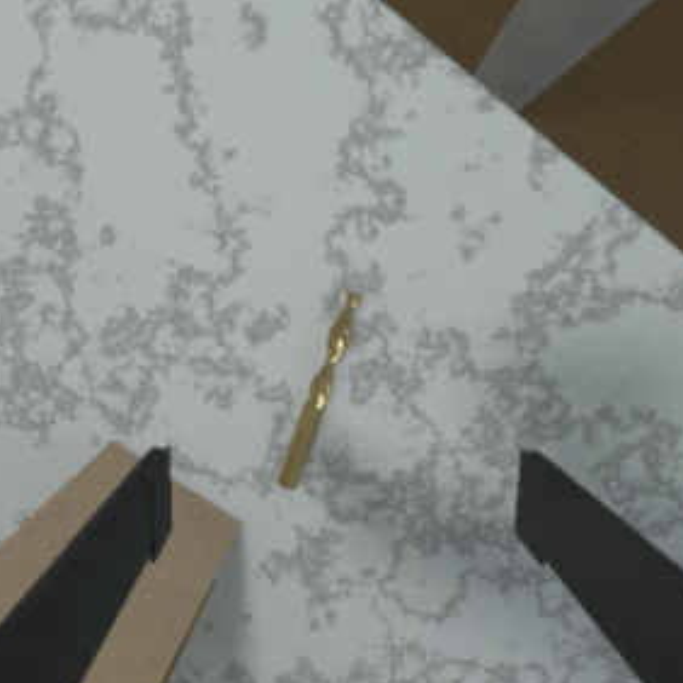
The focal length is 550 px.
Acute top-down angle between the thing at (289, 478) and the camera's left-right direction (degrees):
71
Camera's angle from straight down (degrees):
13
